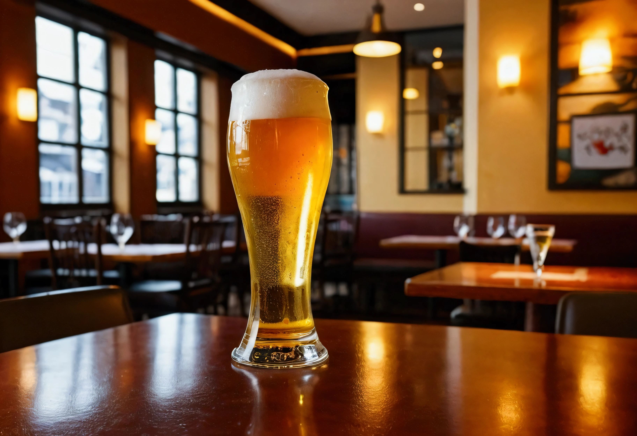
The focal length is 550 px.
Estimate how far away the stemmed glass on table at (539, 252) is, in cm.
197.4
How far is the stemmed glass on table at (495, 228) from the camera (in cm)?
381.8
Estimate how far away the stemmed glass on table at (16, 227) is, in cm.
383.6
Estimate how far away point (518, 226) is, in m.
3.730
